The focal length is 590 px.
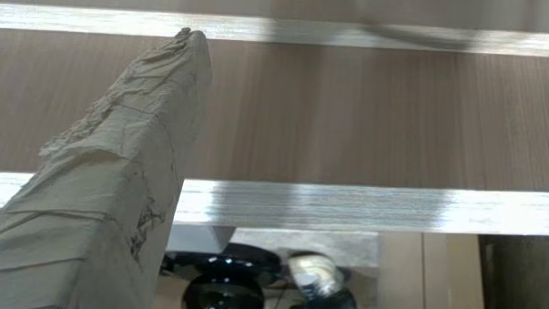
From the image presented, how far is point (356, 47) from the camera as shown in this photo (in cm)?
26.9

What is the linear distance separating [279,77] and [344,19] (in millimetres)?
42

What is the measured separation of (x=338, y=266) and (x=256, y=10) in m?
1.089

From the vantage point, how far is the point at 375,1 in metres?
0.271

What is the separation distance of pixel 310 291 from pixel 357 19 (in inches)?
45.08

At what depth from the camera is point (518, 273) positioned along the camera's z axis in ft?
2.116

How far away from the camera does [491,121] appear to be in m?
0.249

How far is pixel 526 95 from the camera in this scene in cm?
25.2

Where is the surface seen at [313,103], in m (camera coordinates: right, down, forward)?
(0.017, -0.023, 0.259)

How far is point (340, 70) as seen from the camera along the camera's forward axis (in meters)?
0.265

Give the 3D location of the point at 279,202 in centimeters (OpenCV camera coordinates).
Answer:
(0.3, 1.9, 25.0)

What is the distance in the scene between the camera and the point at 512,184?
0.773 ft

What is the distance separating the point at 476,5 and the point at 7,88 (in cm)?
21.1

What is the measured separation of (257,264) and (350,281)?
0.675 ft

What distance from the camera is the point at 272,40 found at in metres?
0.272

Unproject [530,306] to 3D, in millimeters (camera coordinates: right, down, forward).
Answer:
(276, 166, 616)

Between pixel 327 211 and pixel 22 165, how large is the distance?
12.2 cm

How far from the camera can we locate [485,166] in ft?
0.789
